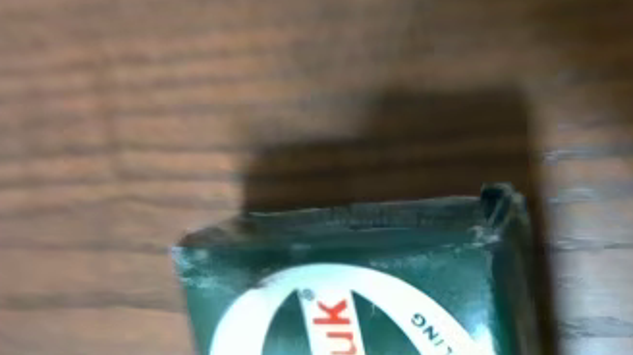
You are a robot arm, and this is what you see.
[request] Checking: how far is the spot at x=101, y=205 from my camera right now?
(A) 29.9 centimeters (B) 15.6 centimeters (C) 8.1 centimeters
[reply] B
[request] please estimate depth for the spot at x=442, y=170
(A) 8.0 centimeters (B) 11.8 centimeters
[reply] B
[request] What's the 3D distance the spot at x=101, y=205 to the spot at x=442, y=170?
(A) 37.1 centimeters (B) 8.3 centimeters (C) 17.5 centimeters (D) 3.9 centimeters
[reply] B
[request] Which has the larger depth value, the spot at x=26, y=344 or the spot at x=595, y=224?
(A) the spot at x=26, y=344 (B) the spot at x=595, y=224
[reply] A
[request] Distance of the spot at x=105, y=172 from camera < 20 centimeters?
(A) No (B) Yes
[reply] B
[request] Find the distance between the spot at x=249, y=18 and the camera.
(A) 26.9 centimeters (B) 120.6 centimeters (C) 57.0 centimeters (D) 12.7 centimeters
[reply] D
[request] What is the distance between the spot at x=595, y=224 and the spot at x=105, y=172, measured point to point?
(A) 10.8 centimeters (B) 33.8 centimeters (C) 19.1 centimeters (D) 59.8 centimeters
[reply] A
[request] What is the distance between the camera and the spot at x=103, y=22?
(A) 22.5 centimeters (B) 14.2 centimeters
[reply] B
